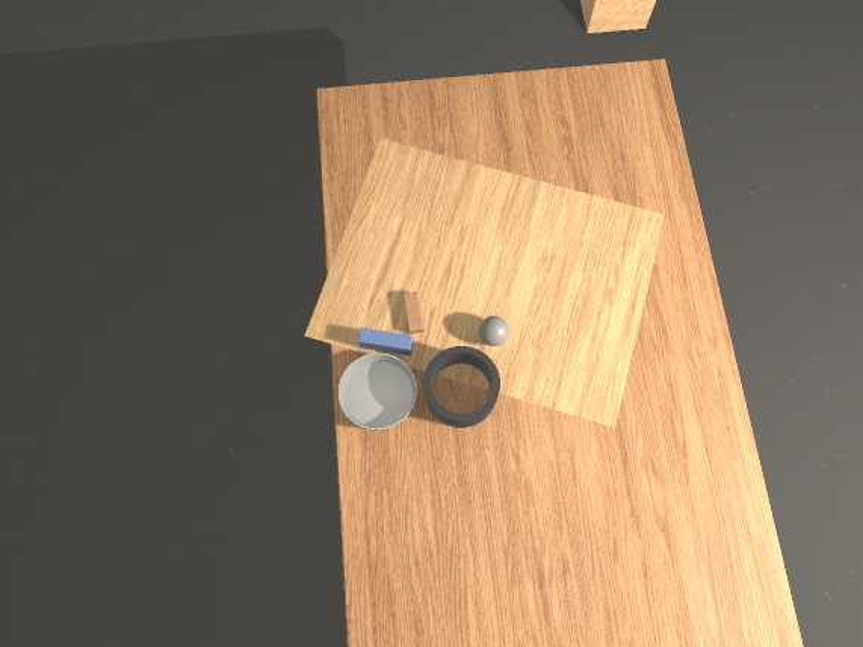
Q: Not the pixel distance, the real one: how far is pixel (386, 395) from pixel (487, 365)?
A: 14 centimetres
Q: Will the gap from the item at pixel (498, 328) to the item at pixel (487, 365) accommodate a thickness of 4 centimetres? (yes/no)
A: no
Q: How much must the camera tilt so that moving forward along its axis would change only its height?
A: 20°
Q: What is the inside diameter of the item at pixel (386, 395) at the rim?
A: 10 centimetres
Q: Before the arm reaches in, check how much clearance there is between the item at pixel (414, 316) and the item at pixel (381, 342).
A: 1 centimetre
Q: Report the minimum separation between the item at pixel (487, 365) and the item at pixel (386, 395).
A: 1 centimetre
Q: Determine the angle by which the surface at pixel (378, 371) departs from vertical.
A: 89°
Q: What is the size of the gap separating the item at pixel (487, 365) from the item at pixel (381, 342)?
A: 3 centimetres
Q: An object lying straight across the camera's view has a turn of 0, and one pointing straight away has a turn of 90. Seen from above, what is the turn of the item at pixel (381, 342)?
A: 10°
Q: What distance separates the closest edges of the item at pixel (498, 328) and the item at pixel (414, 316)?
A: 7 centimetres
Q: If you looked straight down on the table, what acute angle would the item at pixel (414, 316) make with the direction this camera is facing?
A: 6°
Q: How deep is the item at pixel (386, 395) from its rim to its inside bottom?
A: 2 centimetres
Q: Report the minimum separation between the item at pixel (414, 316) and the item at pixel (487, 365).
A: 5 centimetres
